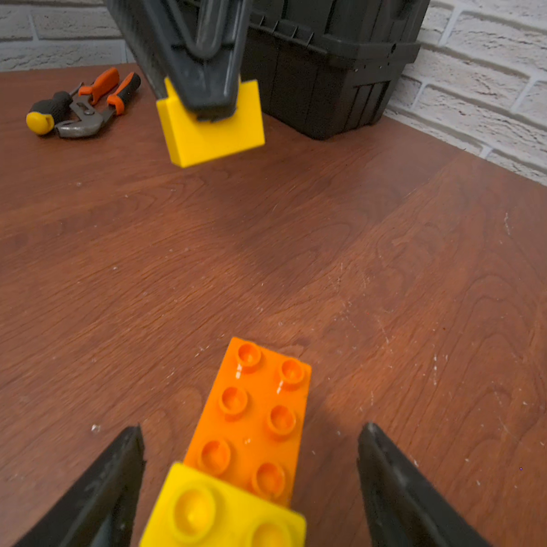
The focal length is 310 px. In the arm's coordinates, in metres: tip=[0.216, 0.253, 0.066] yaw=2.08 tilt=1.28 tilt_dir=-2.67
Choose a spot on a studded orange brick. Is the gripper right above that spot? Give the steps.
Studded orange brick: pixel (244, 447)
Where the gripper would land: (254, 443)
Gap right in the picture: about -0.006 m
Gap up in the picture: about -0.006 m
Picture right, in the arm's axes = (cos(yaw), sin(yaw)) = (cos(2.08), sin(2.08)) = (-0.487, 0.873)
Picture up, in the arm's axes = (-sin(yaw), cos(yaw)) = (-0.873, -0.487)
Move = gap right * picture right + gap up * picture up = -0.006 * (-0.487, 0.873) + (-0.006) * (-0.873, -0.487) = (0.008, -0.002) m
Target = tip + move = (0.216, 0.253) + (0.008, -0.002) = (0.224, 0.251) m
Distance to move = sqrt(0.008^2 + (-0.002)^2) = 0.008 m
Lined up (within 0.02 m)? 0.008 < 0.02, so yes
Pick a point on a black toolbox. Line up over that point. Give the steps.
Black toolbox: pixel (329, 52)
Where the gripper would land: (254, 443)
Gap right in the picture: about 0.081 m
Gap up in the picture: about 0.398 m
Picture right, in the arm's axes = (cos(yaw), sin(yaw)) = (cos(2.08), sin(2.08)) = (-0.487, 0.873)
Picture up, in the arm's axes = (-sin(yaw), cos(yaw)) = (-0.873, -0.487)
Move = gap right * picture right + gap up * picture up = 0.081 * (-0.487, 0.873) + 0.398 * (-0.873, -0.487) = (-0.387, -0.123) m
Target = tip + move = (0.216, 0.253) + (-0.387, -0.123) = (-0.171, 0.130) m
Distance to move = sqrt((-0.387)^2 + (-0.123)^2) = 0.406 m
Already lined up (within 0.02 m)? 0.406 >= 0.02, so no
